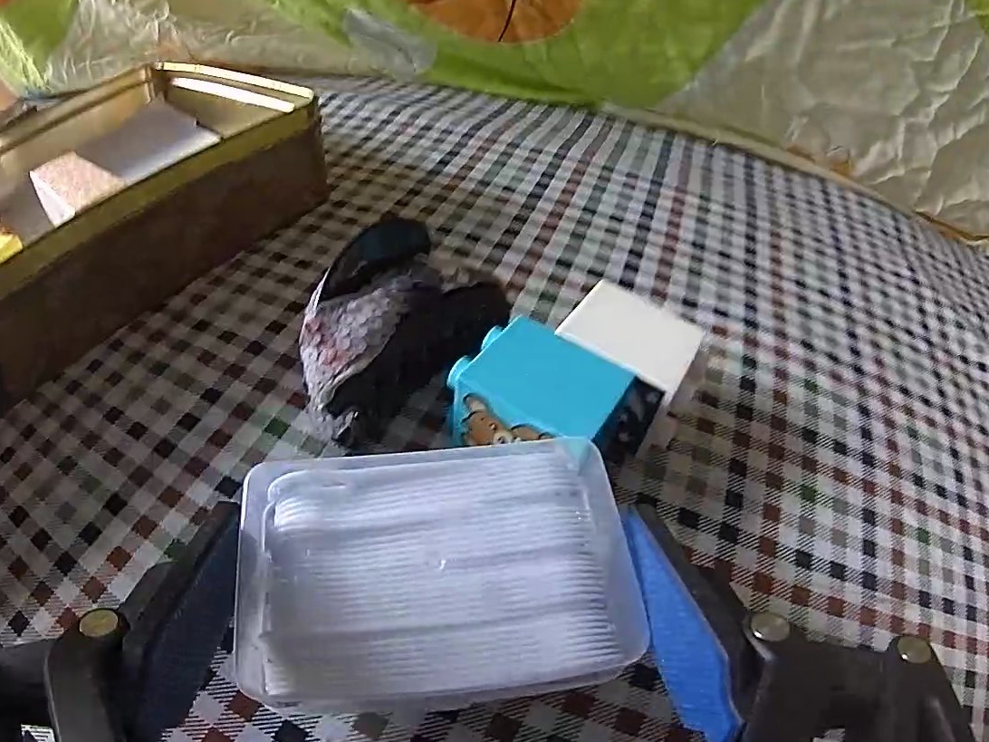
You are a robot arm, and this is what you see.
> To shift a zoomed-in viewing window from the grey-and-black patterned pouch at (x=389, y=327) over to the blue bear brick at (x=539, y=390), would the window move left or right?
Right
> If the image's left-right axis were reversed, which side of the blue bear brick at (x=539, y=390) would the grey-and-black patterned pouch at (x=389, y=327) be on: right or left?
Right
